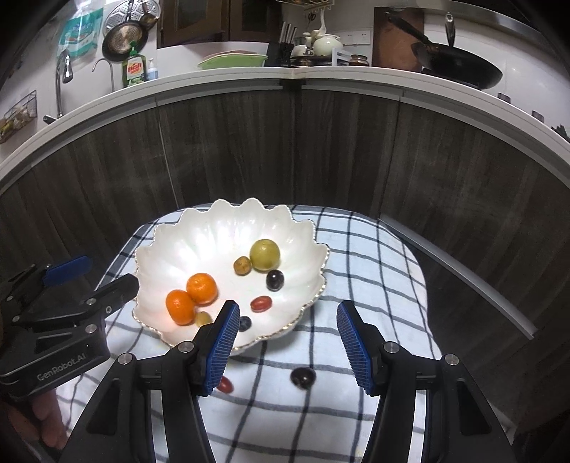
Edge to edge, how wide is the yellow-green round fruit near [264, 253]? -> 4.5 centimeters
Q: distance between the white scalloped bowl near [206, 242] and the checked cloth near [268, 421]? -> 30.1 centimeters
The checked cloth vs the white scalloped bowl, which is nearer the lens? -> The checked cloth
